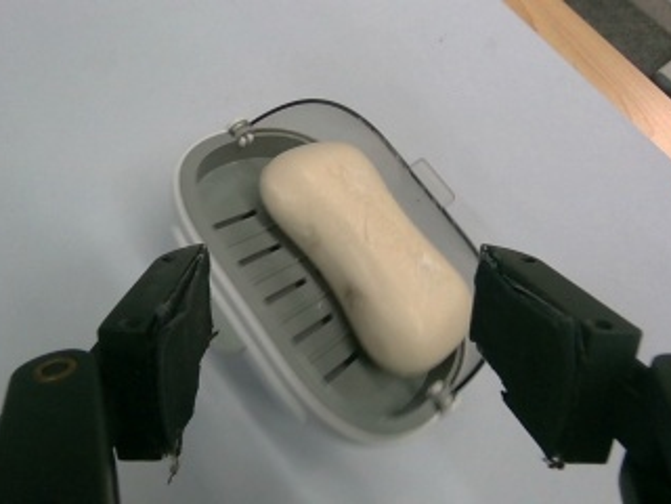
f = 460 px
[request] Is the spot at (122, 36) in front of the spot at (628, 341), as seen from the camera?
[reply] No
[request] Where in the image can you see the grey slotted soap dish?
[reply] (279, 305)
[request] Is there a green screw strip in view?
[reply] No
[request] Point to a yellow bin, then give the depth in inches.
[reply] I can't find the yellow bin in this picture.
